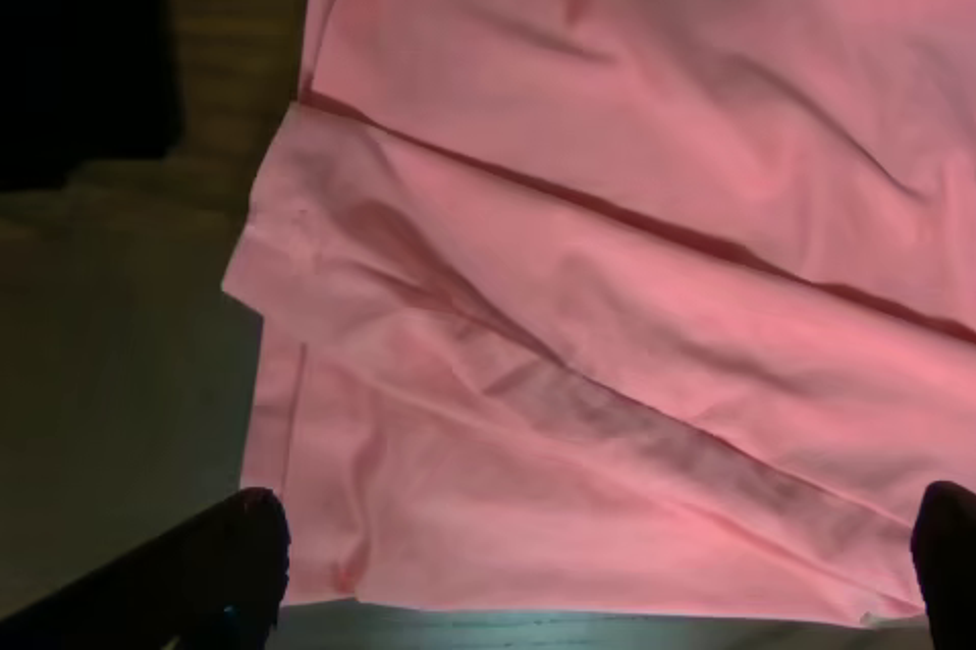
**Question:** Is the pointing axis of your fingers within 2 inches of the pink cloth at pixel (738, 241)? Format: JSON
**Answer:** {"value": false}

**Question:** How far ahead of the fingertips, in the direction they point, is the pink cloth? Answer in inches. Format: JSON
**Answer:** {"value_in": 6.3}

